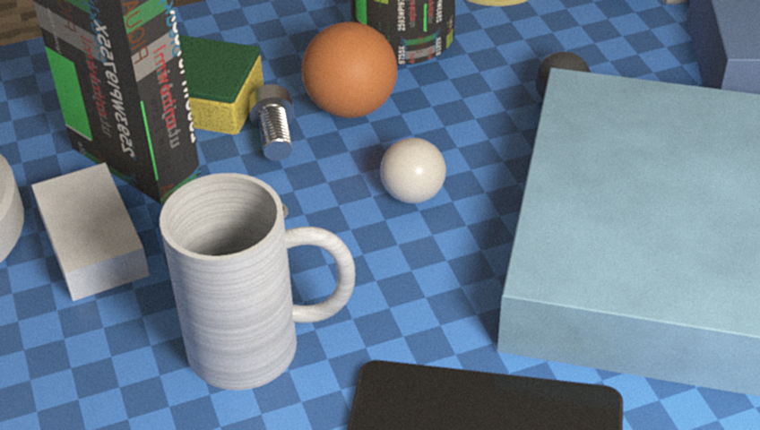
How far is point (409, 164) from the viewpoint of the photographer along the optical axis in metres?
0.773

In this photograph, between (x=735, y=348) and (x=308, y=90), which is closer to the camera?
(x=735, y=348)

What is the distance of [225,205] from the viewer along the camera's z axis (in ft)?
2.229

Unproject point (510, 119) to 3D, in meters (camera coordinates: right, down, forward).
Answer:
(0.092, -0.068, 0.861)

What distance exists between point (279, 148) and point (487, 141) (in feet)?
0.476

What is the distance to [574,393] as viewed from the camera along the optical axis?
68.3 cm

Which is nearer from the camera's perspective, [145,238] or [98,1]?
[98,1]

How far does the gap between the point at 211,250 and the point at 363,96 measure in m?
0.183

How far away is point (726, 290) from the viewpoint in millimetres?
678

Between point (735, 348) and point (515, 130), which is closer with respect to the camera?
point (735, 348)

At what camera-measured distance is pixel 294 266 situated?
76.5 centimetres

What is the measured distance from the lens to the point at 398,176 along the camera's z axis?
2.546 feet

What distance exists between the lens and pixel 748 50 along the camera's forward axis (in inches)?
32.17

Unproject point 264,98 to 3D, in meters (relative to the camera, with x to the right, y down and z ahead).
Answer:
(-0.079, -0.080, 0.835)

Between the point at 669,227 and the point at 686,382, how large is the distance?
0.298 feet

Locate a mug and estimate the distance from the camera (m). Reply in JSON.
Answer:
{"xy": [244, 287], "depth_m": 0.639}

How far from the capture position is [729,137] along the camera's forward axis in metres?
0.767

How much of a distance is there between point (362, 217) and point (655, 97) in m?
0.207
